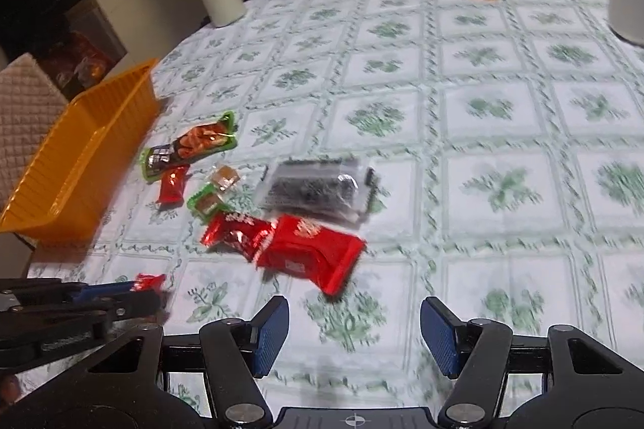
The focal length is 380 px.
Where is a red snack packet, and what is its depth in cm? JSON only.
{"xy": [317, 253], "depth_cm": 23.0}
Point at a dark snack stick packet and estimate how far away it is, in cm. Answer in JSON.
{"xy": [200, 142], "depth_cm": 34.9}
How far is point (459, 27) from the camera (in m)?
0.386
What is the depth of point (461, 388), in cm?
6.5
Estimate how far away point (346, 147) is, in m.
0.310
